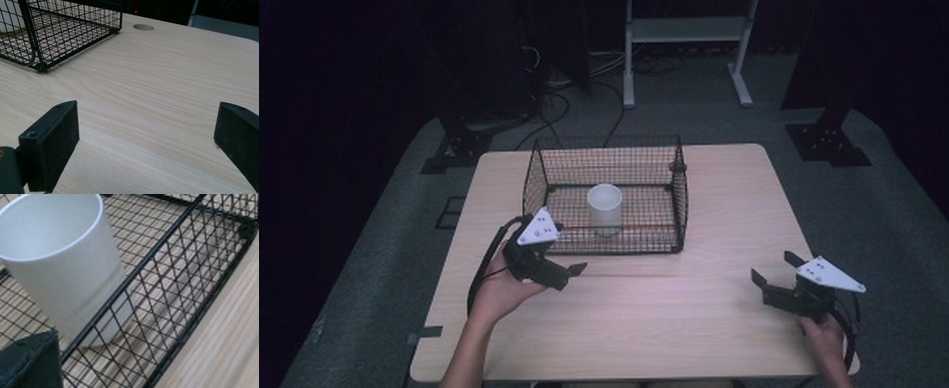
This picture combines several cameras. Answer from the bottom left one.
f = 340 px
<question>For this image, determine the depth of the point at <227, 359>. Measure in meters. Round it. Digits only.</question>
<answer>0.24</answer>
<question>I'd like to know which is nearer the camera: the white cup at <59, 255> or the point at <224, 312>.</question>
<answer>white cup at <59, 255></answer>
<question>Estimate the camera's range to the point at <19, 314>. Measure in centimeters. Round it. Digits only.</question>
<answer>33</answer>
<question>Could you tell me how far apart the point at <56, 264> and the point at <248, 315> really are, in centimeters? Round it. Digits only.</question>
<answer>16</answer>
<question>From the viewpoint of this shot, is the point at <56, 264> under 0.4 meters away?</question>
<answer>yep</answer>
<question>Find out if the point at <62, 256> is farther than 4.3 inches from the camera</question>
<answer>yep</answer>
